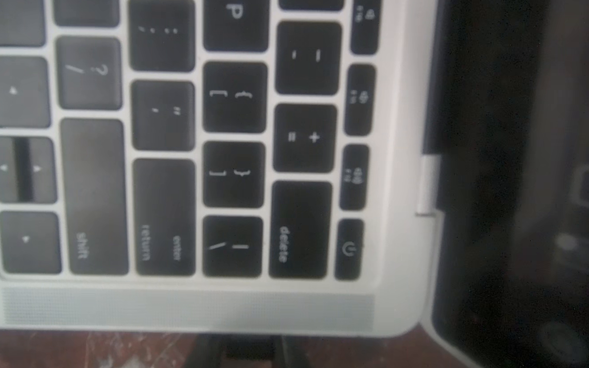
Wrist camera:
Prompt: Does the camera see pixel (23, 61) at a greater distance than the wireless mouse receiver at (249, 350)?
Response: no

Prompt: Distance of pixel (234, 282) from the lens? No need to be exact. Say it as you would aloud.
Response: nine centimetres

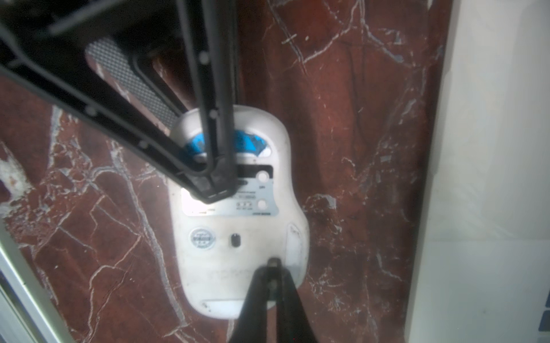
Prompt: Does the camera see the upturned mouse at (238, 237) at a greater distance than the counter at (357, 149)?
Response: no

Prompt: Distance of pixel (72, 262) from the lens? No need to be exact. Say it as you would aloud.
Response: fourteen centimetres

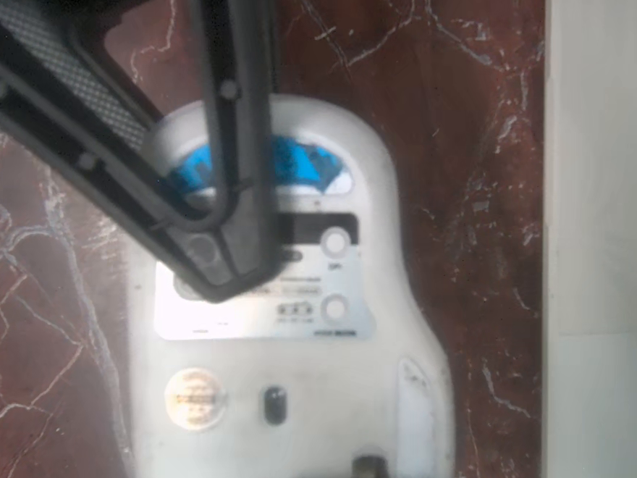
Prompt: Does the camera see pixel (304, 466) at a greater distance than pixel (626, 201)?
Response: no

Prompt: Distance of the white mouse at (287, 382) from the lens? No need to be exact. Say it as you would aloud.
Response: nine centimetres

